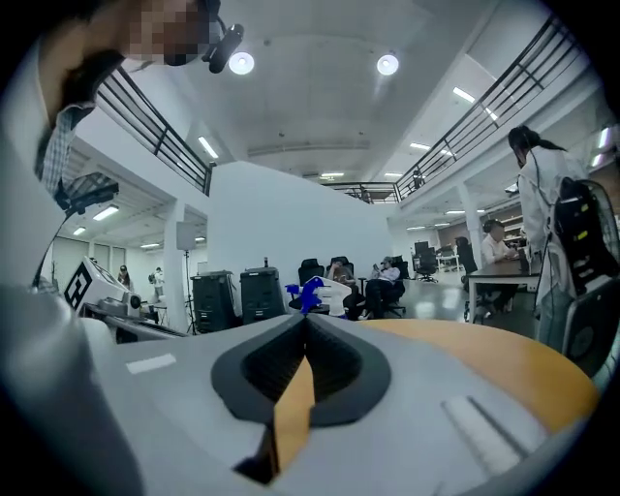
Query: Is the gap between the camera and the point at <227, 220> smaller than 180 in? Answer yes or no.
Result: Yes.
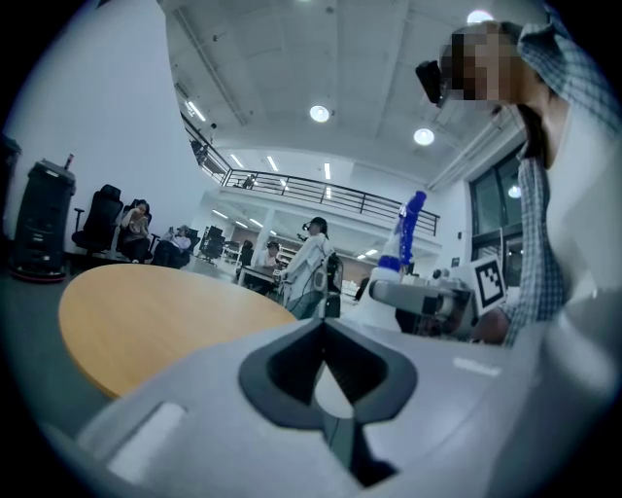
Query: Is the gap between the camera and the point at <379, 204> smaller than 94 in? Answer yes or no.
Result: No.
